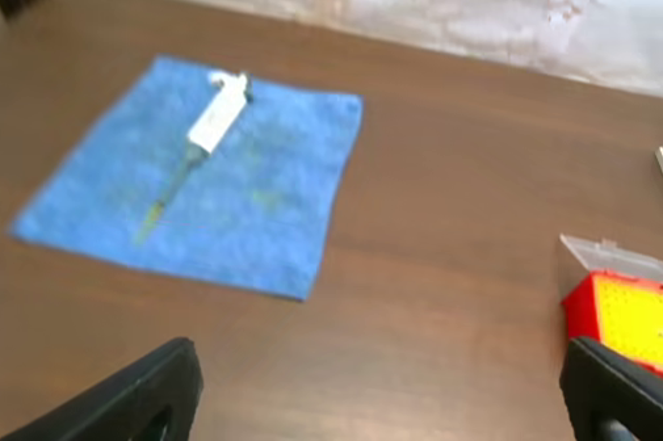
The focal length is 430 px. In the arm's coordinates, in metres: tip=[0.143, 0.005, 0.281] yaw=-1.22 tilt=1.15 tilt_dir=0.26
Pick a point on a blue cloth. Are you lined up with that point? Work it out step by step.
Blue cloth: at (238, 235)
Spot straight below the gripper: below the image
Error right in the image ≈ -0.104 m
Error up in the image ≈ 0.210 m
Image right, in the arm's axes = (cos(yaw), sin(yaw)) = (cos(-1.22), sin(-1.22)) = (0.344, -0.939)
Image up, in the arm's axes = (-sin(yaw), cos(yaw)) = (0.939, 0.344)
Move = error right × image right + error up × image up = -0.104 × (0.344, -0.939) + 0.210 × (0.939, 0.344) = (0.161, 0.170) m
Target = tip + move = (0.143, 0.005) + (0.161, 0.170) = (0.304, 0.175) m
Length of the move = √(0.161² + 0.170²) = 0.234 m
Lined up (within 0.02 m)? 0.234 ≥ 0.02, so no
